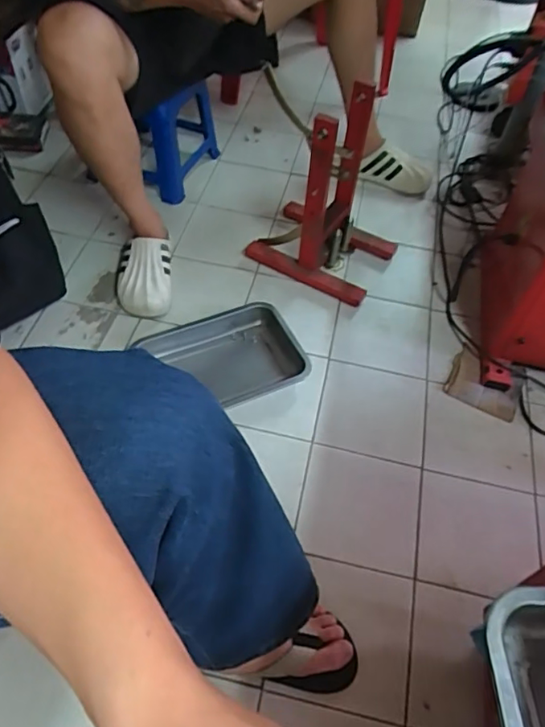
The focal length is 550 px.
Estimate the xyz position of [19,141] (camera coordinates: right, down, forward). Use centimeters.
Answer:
(-59.4, -52.2, 129.4)

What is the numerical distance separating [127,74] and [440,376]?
0.763 metres

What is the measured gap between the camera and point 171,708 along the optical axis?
233mm

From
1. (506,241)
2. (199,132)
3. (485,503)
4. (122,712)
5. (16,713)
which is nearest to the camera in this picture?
(122,712)

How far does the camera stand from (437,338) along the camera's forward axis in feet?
3.698

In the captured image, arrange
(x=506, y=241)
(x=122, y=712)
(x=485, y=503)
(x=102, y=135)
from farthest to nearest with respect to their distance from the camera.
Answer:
(x=506, y=241)
(x=485, y=503)
(x=102, y=135)
(x=122, y=712)

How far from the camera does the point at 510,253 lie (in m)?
1.059

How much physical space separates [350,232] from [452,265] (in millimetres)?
235

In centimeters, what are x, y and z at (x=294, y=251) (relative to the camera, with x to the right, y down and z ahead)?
(4.9, -24.7, 121.3)

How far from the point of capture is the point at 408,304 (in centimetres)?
119.4

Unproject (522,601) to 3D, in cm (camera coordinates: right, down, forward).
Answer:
(18.2, 17.3, 40.0)

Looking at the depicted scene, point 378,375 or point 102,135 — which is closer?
point 102,135

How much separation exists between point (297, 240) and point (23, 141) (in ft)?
2.285

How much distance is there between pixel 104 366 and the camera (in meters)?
0.393

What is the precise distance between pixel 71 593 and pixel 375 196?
50.06 inches

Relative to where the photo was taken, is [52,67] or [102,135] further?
[102,135]

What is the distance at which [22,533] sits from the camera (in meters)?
0.268

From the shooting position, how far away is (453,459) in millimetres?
972

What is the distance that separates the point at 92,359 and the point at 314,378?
669 millimetres

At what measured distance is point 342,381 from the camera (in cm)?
105.7

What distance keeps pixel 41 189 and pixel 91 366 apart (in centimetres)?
108.1

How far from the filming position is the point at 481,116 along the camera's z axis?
143.1 centimetres

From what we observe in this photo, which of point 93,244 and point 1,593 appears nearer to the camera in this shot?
point 1,593
